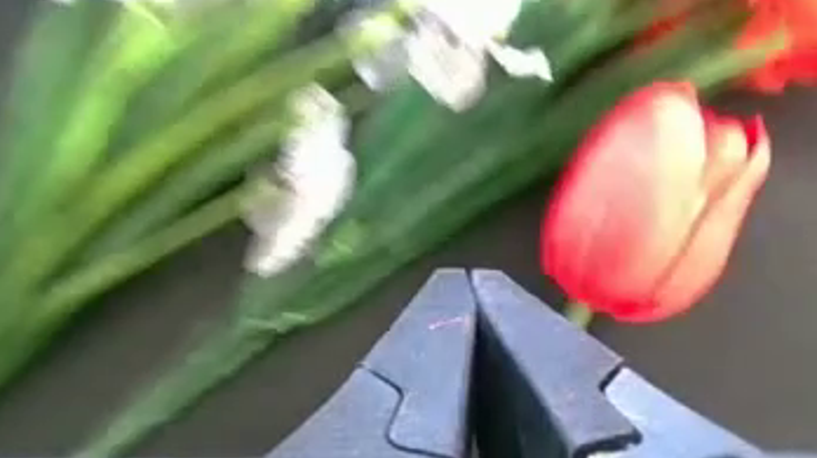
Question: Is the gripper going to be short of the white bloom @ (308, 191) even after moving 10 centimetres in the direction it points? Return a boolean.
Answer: False

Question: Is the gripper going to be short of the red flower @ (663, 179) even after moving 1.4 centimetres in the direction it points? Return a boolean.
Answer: True

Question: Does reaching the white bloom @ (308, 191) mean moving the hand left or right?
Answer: Left!

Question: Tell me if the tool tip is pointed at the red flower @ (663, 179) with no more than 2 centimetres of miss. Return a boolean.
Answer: False

